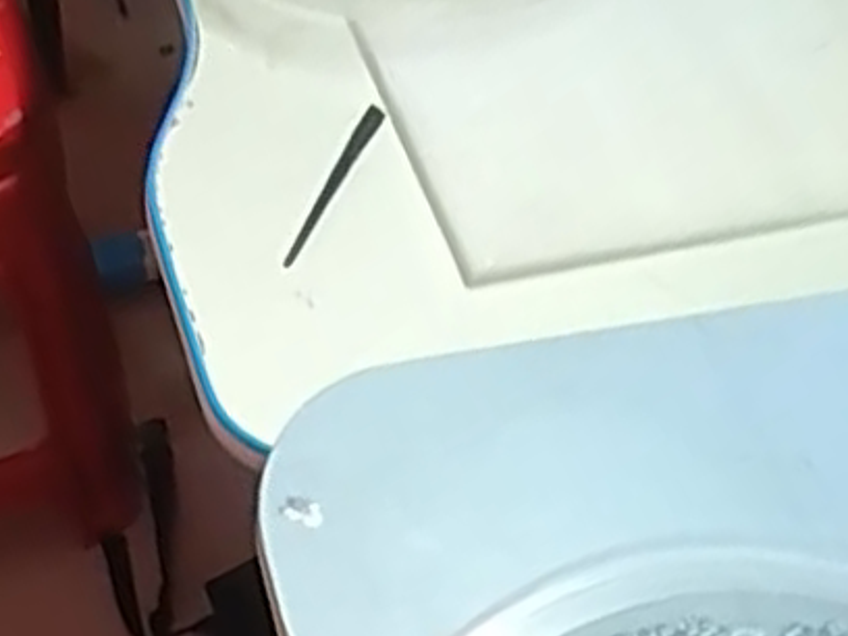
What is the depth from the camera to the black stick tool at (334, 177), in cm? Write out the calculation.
Opposite edges: (380, 107), (283, 261)
True span across the view: about 7.0 cm
Span in pixels = sqrt((380 - 283)^2 + (261 - 107)^2) = 182 px
Focal length: about 1330 px
Depth = focal length * true span / span in pixels = 1330 * 7.0 / 182 = 51.2 cm
